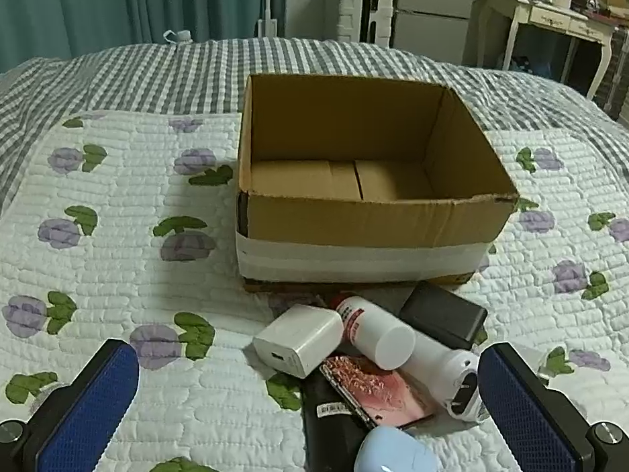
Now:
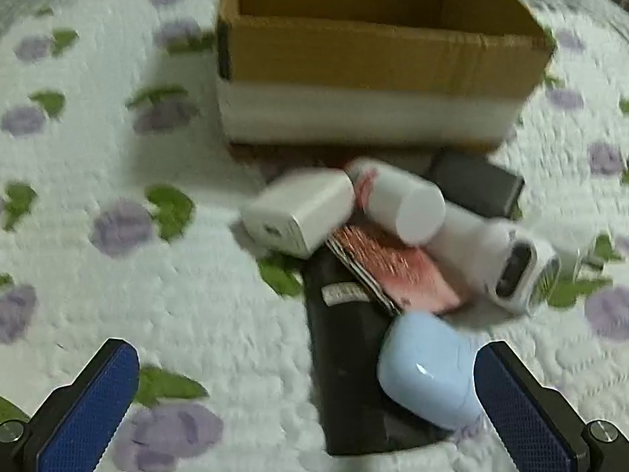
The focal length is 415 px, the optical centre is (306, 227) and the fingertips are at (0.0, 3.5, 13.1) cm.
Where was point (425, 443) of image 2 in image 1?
out of view
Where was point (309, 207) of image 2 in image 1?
[307, 341]
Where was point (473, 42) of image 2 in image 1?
[445, 205]
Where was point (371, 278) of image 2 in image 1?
[353, 399]
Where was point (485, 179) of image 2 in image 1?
[452, 313]
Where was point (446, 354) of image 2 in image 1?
[405, 457]
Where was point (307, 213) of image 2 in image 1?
[305, 346]
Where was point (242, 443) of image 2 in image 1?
out of view
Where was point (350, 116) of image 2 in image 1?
[342, 263]
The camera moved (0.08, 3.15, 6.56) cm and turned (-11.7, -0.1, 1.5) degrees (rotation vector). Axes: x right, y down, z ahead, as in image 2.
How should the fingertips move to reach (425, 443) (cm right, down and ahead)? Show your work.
In image 1: out of view, so can't triangulate
Depth ≈ 14.4 cm
Right of the camera ≈ 4.8 cm
Down from the camera ≈ 8.6 cm
Offset = (right, down, depth) - fingertips = (4.8, 8.6, 14.4) - (0.0, 3.5, 13.1) = (4.8, 5.1, 1.3) cm
Would closing now pinch that exact spot? no
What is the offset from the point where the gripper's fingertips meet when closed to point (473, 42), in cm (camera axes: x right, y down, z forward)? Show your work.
In image 1: (445, 205)
Lens distortion: too large to triangulate
Depth ≈ 20.9 cm
Right of the camera ≈ 9.7 cm
Down from the camera ≈ -10.7 cm
Offset = (right, down, depth) - fingertips = (9.7, -10.7, 20.9) - (0.0, 3.5, 13.1) = (9.7, -14.2, 7.8) cm
Would closing now pinch that exact spot? no
